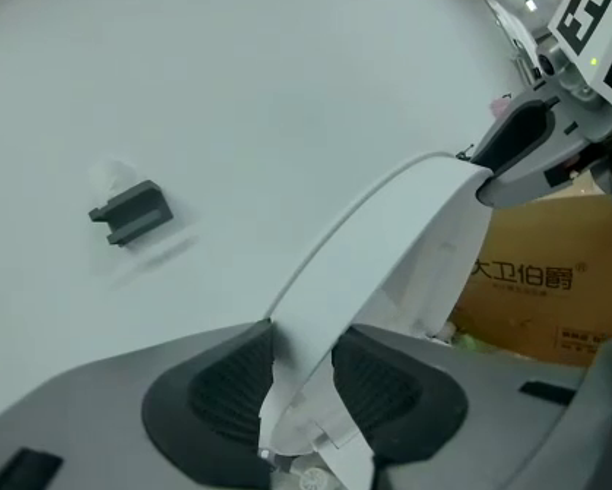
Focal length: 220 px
Point x=133, y=329 has a depth from the camera of 51 centimeters.
As for point x=254, y=319 and point x=102, y=215, the farther away is point x=254, y=319.
The photo places the black holder at x=130, y=211 at a depth of 48 centimeters.
Point x=111, y=101 lies at roughly 42 centimeters from the camera.
From the lens, point x=289, y=255 is about 66 centimeters away.
